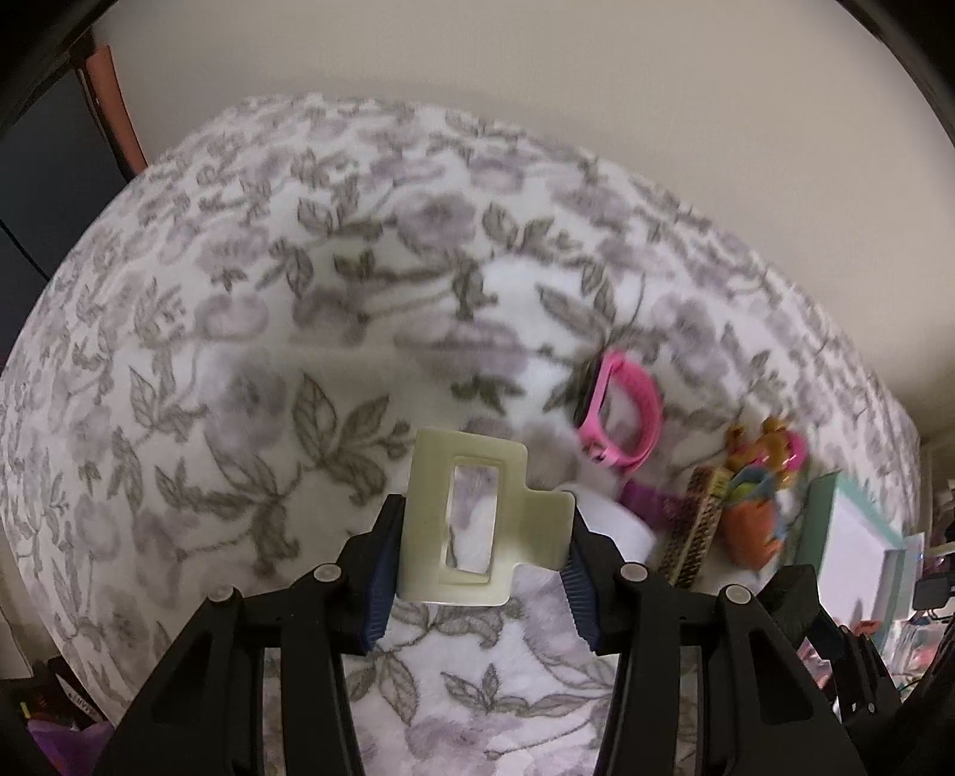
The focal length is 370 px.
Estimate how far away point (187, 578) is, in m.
0.148
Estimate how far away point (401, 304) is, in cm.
22.0
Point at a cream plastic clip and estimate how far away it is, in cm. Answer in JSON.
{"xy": [532, 521], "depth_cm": 10.5}
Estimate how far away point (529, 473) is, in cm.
19.1
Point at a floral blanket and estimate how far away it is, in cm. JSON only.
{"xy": [323, 279], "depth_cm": 22.3}
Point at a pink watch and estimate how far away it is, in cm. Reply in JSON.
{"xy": [612, 365], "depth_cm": 19.7}
